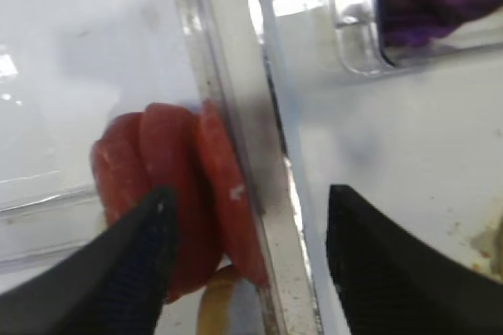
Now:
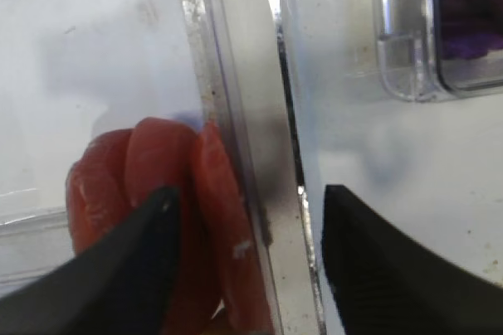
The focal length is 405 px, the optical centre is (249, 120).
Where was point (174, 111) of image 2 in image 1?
[176, 100]
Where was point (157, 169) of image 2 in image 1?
[164, 138]
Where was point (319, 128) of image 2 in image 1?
[298, 109]
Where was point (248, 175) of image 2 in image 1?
[240, 152]
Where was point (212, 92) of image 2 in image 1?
[208, 82]
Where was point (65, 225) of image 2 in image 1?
[85, 203]
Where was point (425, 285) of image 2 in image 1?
on the gripper
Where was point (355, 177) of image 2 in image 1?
[330, 149]
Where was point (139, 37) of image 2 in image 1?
[144, 39]
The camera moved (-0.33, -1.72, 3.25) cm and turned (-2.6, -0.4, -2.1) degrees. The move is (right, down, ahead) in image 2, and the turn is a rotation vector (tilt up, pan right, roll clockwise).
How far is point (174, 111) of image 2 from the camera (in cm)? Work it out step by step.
Same point in image 1: (176, 100)
Lens distortion: small
With the camera's turn undone = (176, 100) rotated by (2.6, 0.4, 2.1) degrees = (180, 79)
Disparity in y = 79 − 111 = -32 px
Pixels from centre = 79 − 120 = -41 px
Depth = (focal length × move down − pixels from centre × move ahead) / disparity = (405 × (-1.72) − (-41) × 3.25) / (-32) = (-696.6 − (-133.25)) / (-32) = -563.35 / (-32) = 17.6 cm
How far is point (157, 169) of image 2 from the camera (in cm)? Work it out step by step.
Same point in image 1: (164, 138)
Lens distortion: small
With the camera's turn undone = (164, 138) rotated by (2.6, 0.4, 2.1) degrees = (167, 117)
Disparity in y = 117 − 169 = -52 px
Pixels from centre = 117 − 120 = -3 px
Depth = (focal length × move down − pixels from centre × move ahead) / disparity = (405 × (-1.72) − (-3) × 3.25) / (-52) = (-696.6 − (-9.75)) / (-52) = -686.85 / (-52) = 13.2 cm
